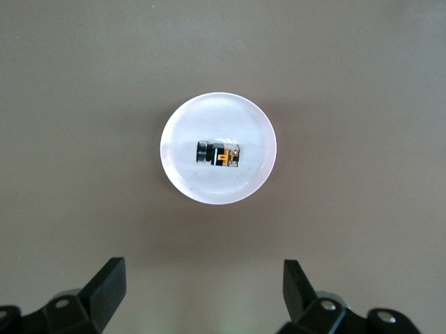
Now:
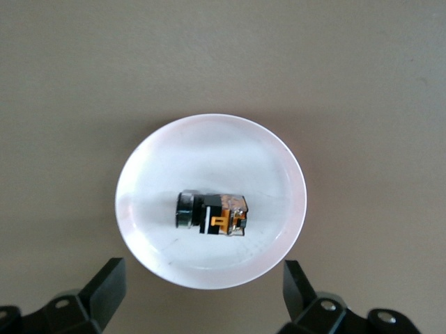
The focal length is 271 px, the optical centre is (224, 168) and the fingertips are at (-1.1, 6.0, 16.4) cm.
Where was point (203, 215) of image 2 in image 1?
[213, 153]
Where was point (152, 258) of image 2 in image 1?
[181, 184]
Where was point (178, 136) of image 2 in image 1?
[197, 107]
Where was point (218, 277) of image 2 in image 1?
[223, 197]
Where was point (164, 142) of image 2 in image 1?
[189, 110]
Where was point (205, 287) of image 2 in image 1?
[215, 203]
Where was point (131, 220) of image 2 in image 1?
[168, 159]
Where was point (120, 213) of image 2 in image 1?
[162, 154]
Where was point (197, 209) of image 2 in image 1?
[209, 150]
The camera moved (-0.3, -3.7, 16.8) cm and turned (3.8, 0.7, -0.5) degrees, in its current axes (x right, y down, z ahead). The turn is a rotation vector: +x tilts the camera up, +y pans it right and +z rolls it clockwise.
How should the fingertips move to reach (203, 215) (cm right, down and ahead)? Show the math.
In image 1: (213, 153)
Lens distortion: small
With the camera's turn undone = (213, 153) rotated by (-3.8, -0.7, 0.5) degrees = (210, 171)
Parallax in y = 171 - 215 = -44 px
Pixels from centre = 171 - 168 = 3 px
Depth = (focal length · move down - pixels from centre · move ahead) / parallax = (271 · (-3.7) - 3 · 16.8) / (-44) = (-1002.7 - 50.4) / (-44) = -1053.1 / (-44) = 23.9 cm
Right of the camera = (x - centre x) · depth / focal length = (203 - 224) · 23.9 / 271 = -1.9 cm
Down from the camera = (y - centre y) · depth / focal length = (215 - 168) · 23.9 / 271 = 4.1 cm
Offset = (right, down, depth) - fingertips = (-1.9, 4.1, 23.9) - (-1.1, 6.0, 16.4) = (-0.8, -1.9, 7.5) cm
Would the fingertips close on that exact spot? no
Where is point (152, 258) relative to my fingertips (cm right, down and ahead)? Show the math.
In image 1: (181, 184)
Lens distortion: small
With the camera's turn undone = (181, 184) rotated by (-3.8, -0.7, 0.5) degrees = (177, 202)
Parallax in y = 202 - 258 = -56 px
Pixels from centre = 202 - 168 = 34 px
Depth = (focal length · move down - pixels from centre · move ahead) / parallax = (271 · (-3.7) - 34 · 16.8) / (-56) = (-1002.7 - 571.2) / (-56) = -1573.9 / (-56) = 28.1 cm
Right of the camera ≈ -7.6 cm
Down from the camera ≈ 9.4 cm
Offset = (right, down, depth) - fingertips = (-7.6, 9.4, 28.1) - (-1.1, 6.0, 16.4) = (-6.5, 3.4, 11.7) cm
Would the fingertips close on that exact spot? no
